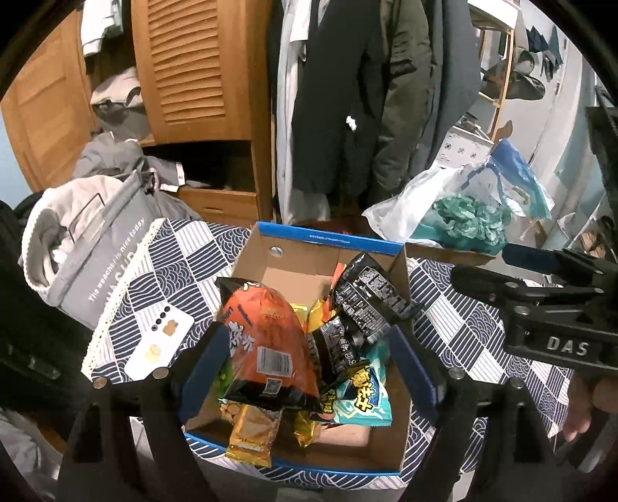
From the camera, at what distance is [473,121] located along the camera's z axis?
1.912 feet

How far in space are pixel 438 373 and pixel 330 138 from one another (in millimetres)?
554

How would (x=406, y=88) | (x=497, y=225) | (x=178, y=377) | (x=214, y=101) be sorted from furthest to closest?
1. (x=214, y=101)
2. (x=497, y=225)
3. (x=406, y=88)
4. (x=178, y=377)

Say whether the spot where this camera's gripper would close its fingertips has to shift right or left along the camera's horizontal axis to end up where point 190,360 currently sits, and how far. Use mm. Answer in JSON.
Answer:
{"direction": "left", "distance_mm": 45}

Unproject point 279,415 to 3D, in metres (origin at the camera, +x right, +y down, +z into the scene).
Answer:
(-0.027, 0.150, 0.192)

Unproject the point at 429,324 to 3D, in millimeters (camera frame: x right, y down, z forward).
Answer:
(210, 111, 358)

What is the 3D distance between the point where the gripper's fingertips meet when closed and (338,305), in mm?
162

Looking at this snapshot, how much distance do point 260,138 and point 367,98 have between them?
1.141 feet

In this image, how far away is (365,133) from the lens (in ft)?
1.671

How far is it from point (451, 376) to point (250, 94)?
688mm

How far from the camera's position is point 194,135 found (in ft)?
2.017

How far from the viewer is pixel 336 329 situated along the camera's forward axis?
0.286 m

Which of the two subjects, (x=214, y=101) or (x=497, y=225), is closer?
(x=497, y=225)

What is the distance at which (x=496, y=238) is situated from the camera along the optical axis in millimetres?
478

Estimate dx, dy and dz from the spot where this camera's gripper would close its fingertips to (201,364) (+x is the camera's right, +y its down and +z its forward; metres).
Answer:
(-0.041, 0.006, -0.052)

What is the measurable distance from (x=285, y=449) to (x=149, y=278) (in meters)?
0.391

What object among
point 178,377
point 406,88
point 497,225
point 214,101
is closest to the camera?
point 178,377

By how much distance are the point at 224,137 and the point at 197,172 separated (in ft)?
1.179

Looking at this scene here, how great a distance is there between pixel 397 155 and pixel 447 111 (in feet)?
0.581

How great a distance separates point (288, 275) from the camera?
426mm

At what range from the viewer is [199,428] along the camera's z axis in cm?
19.7

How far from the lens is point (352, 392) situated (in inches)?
9.39

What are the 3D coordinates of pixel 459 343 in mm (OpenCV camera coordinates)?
(277, 154, 348)

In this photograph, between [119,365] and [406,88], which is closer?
[119,365]

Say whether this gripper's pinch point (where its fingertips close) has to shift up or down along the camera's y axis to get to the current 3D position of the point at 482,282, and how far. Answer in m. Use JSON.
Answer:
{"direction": "up", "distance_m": 0.022}

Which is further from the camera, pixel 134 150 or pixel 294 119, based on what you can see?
pixel 134 150

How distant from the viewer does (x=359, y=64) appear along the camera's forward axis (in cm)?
39.4
